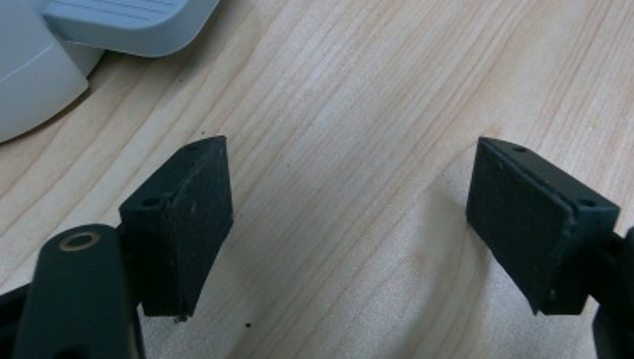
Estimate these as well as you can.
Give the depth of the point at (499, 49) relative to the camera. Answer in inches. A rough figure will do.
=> 5
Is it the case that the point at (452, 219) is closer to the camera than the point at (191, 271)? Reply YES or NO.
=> NO.
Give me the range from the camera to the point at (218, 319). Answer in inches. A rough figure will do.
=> 4
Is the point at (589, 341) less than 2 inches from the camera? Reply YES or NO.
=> NO.
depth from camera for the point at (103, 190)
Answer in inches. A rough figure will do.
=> 4
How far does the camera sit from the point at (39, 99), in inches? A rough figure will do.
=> 4
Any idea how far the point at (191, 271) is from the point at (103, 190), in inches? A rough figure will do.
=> 2
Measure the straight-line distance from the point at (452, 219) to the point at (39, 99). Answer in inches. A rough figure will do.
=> 5
